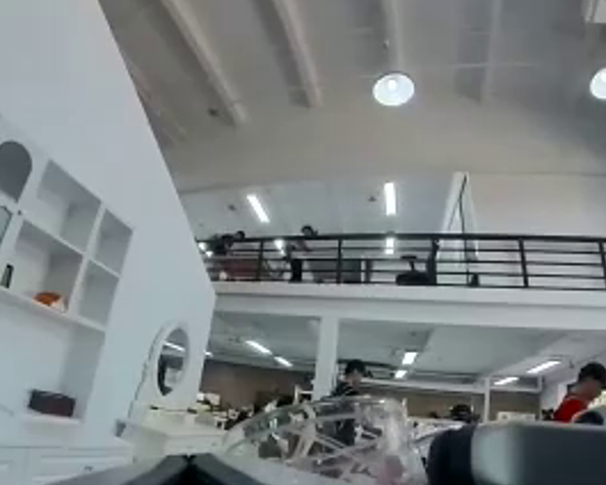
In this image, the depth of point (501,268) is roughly 4.1m.
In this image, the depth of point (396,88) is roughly 4.4m.
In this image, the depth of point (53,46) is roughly 1.5m.
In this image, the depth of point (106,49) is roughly 1.9m.
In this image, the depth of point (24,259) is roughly 1.3m.
